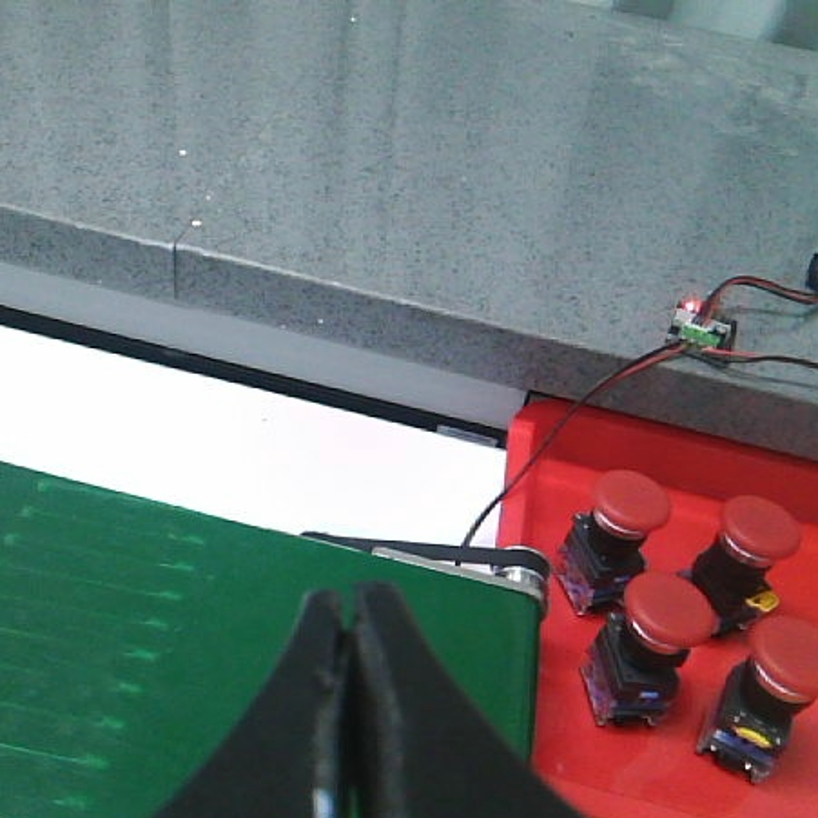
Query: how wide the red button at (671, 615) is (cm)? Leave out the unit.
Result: 3.8
